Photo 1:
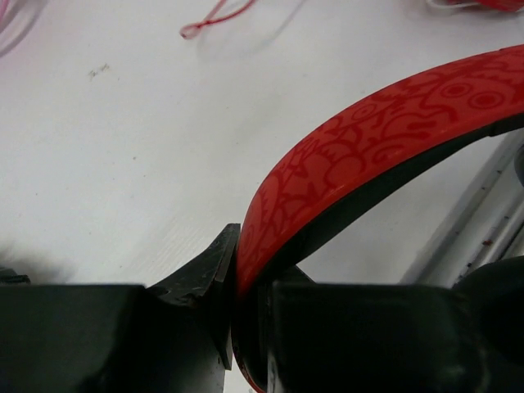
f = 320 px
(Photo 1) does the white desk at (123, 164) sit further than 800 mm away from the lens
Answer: no
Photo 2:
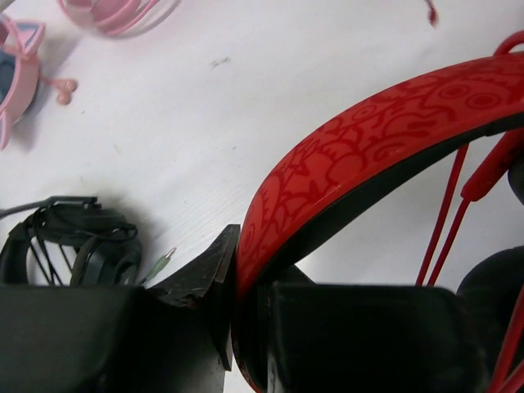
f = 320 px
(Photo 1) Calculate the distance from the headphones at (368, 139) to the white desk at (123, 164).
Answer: 311 mm or so.
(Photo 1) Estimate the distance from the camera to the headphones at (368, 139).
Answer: The depth is 72 mm.
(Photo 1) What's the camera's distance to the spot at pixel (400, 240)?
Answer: 298 mm from the camera.
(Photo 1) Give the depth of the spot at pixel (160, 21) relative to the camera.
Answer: The spot at pixel (160, 21) sits about 362 mm away.
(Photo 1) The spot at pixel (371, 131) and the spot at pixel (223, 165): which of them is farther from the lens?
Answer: The spot at pixel (223, 165), I'd say.
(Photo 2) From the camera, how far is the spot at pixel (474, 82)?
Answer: Around 72 mm.
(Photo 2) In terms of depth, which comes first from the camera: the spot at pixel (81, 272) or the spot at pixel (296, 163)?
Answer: Looks like the spot at pixel (296, 163).
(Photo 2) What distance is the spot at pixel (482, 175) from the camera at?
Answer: 120 mm or so.
